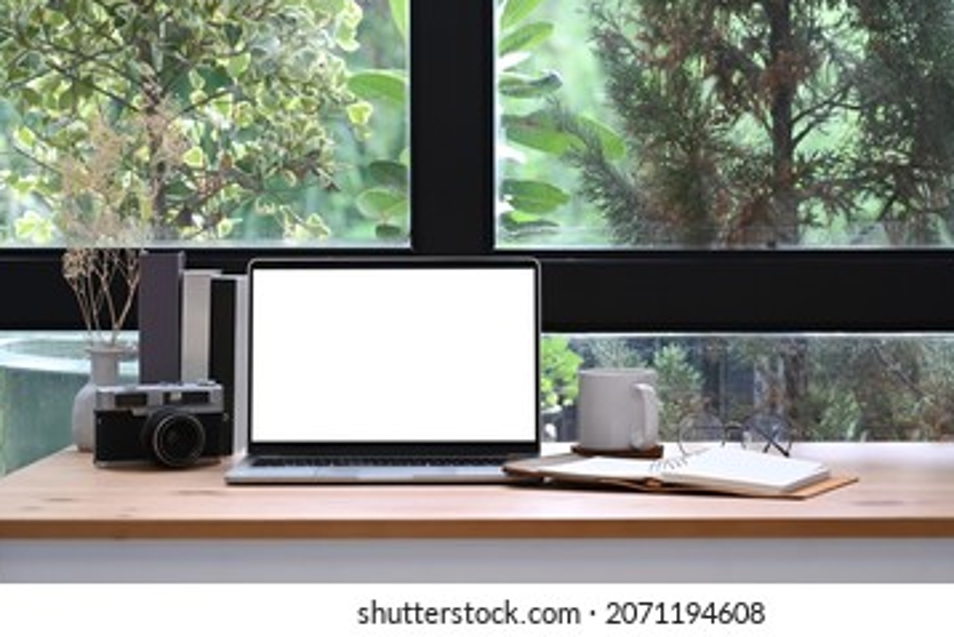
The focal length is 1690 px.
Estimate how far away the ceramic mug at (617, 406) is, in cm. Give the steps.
Opposite edges: (617, 368), (617, 454)
Actual size ≈ 13.2 cm
Size in pixels = 454 − 368 = 86 px
Depth = focal length × actual size ÷ size in pixels = 1690 × 13.2 ÷ 86 = 259.4 cm
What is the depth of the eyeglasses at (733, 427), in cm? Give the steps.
Opposite edges: (677, 425), (793, 441)
Actual size ≈ 20.1 cm
Size in pixels = √((793 − 677)² + (441 − 425)²) = 117 px
Depth = focal length × actual size ÷ size in pixels = 1690 × 20.1 ÷ 117 = 290.3 cm
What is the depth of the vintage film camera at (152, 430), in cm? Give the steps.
Opposite edges: (93, 428), (226, 423)
Actual size ≈ 19.7 cm
Size in pixels = √((226 − 93)² + (428 − 423)²) = 133 px
Depth = focal length × actual size ÷ size in pixels = 1690 × 19.7 ÷ 133 = 250.3 cm
